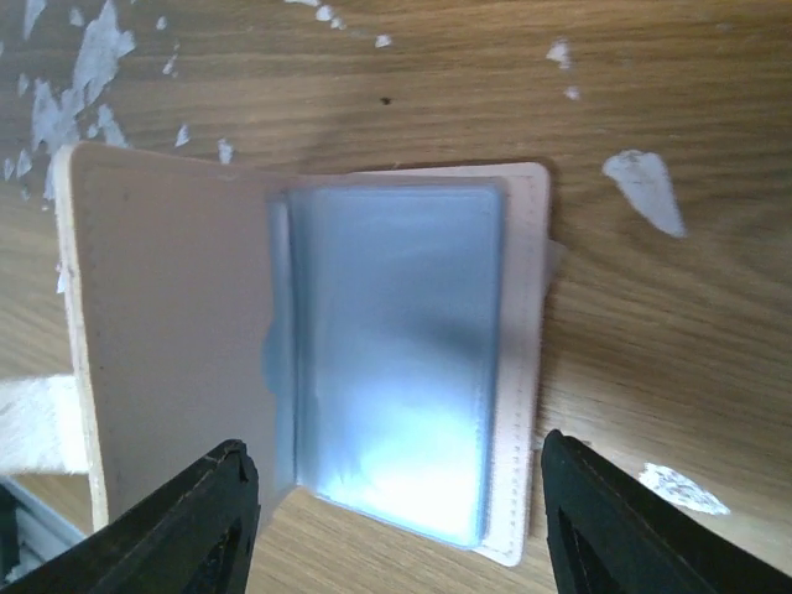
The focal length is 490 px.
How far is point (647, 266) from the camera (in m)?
0.109
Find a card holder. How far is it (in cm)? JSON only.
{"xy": [287, 314], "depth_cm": 14.8}
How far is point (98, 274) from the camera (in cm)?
8.9
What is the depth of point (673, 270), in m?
0.107
